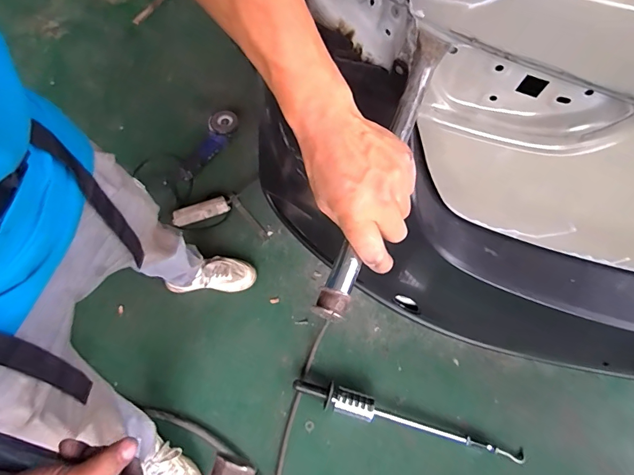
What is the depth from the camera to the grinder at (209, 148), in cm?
148.0
